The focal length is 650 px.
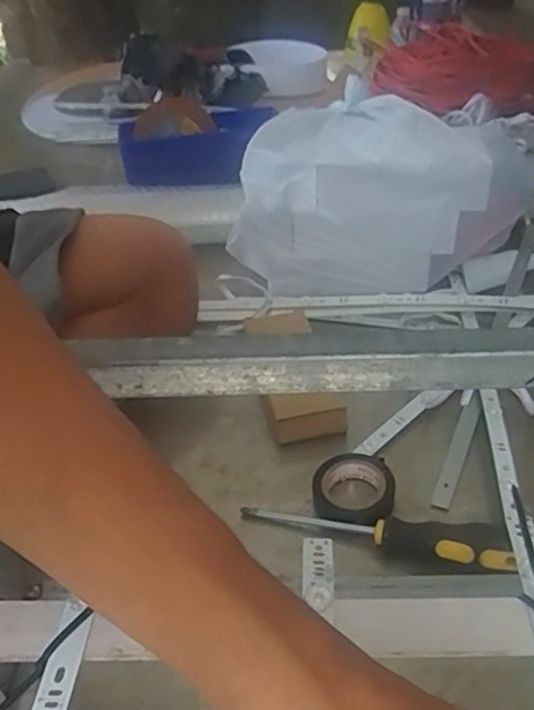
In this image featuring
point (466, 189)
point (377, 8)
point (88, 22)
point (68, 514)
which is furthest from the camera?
point (88, 22)

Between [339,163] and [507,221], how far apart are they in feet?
0.643

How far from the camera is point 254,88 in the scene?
1112 millimetres

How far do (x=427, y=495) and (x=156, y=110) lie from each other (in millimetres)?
604

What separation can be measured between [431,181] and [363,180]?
6.4 centimetres

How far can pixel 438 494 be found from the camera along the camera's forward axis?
0.465 metres

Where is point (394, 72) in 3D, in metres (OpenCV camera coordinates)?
(0.211, -0.459, 1.108)

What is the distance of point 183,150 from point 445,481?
0.544 m

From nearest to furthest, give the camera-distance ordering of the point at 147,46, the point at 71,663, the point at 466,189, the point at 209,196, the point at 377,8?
the point at 71,663, the point at 466,189, the point at 209,196, the point at 147,46, the point at 377,8

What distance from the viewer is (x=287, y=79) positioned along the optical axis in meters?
1.229

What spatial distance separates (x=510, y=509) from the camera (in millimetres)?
432

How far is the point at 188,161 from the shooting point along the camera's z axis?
81.8 cm

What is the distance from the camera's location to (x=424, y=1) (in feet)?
3.820

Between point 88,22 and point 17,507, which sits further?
point 88,22

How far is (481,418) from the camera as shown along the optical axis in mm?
503

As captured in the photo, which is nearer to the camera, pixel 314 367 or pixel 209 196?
pixel 314 367

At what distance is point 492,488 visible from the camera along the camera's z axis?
45.1 centimetres

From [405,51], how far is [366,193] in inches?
22.64

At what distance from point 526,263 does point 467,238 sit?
0.221ft

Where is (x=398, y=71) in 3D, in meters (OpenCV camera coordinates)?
(0.216, -0.458, 1.102)

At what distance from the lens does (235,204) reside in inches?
30.23

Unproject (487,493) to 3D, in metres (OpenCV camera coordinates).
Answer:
(0.159, 0.100, 0.451)

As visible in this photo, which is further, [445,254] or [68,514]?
[445,254]
